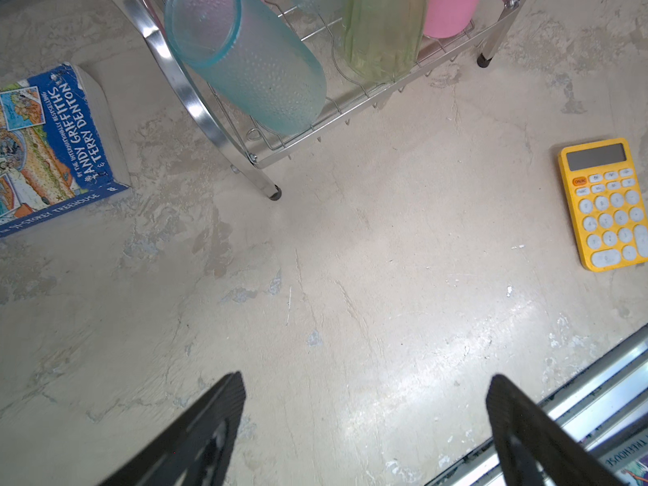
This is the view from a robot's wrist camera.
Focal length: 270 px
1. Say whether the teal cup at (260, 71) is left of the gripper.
Yes.
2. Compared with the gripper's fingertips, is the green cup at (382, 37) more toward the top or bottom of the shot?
The green cup at (382, 37) is closer to the top edge than the gripper's fingertips.
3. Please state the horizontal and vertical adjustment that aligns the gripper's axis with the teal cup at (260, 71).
To center the teal cup at (260, 71) on the tool axis, the gripper moves 7.1 cm left and 9.9 cm up.
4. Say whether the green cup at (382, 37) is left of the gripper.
No.
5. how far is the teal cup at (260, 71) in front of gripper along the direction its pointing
The teal cup at (260, 71): 16.2 cm.
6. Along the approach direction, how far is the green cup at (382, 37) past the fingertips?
Still 22.3 cm.
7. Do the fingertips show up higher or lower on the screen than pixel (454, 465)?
In the picture, the fingertips appear higher than pixel (454, 465).
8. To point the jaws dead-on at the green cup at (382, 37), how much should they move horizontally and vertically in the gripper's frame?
Move the gripper 2.0 cm right and 12.6 cm up.
